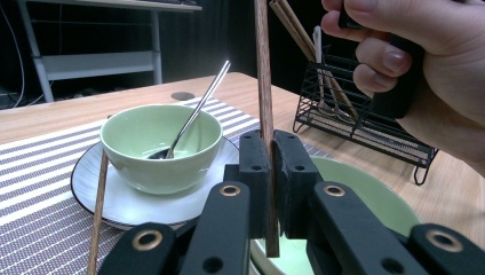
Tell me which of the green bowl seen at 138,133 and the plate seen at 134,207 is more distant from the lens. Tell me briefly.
The green bowl is farther.
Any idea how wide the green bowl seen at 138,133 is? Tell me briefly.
Roughly 4.0 inches.
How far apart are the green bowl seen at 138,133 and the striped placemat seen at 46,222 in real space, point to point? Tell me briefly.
Roughly 4.8 inches.
